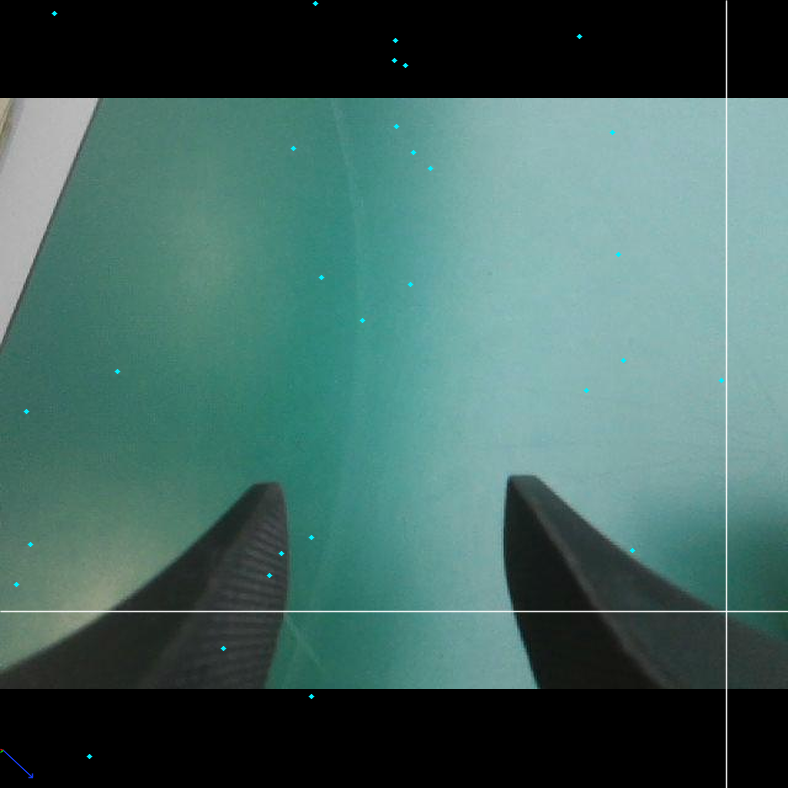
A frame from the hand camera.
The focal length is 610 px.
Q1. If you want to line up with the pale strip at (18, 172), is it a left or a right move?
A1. Left!

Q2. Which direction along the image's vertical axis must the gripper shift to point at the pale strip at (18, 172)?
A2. Up, in the camera frame.

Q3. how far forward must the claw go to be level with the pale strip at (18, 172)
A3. Approximately 29.5 centimetres.

